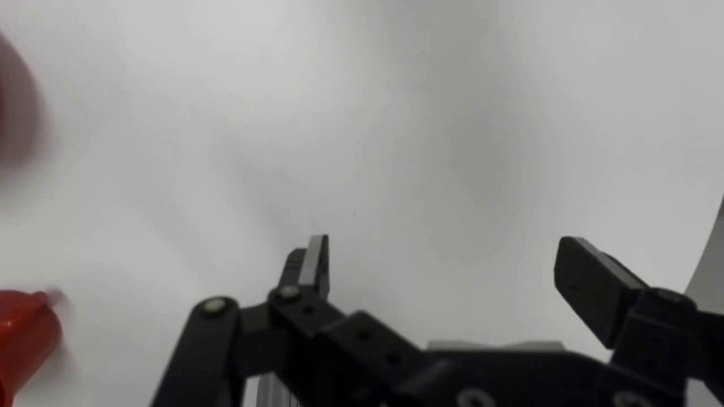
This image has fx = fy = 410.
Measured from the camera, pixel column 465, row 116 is 14.2 in away.
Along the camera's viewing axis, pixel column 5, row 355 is 12.6 in out.
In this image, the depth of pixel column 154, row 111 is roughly 13.2 in.
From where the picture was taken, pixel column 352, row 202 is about 14.8 in away.
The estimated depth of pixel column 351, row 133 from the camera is 14.0 in.
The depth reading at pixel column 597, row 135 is 14.9 in.
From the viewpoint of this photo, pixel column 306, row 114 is 13.7 in away.
